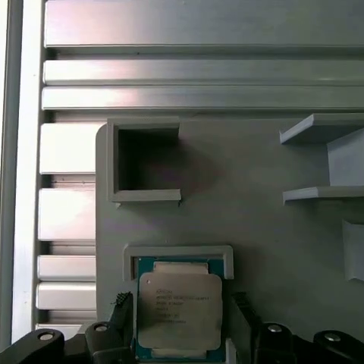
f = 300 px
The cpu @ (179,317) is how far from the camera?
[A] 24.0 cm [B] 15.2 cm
B
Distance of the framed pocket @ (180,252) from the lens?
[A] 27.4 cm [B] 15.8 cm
B
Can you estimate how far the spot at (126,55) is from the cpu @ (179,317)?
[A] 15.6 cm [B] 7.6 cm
A
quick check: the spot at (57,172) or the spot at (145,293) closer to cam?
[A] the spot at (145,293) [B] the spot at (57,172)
A
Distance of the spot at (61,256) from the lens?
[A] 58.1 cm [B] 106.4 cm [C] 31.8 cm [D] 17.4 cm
D
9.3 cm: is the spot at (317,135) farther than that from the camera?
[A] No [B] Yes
B
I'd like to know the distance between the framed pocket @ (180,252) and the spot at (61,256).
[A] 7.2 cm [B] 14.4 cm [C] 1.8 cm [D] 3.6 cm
A
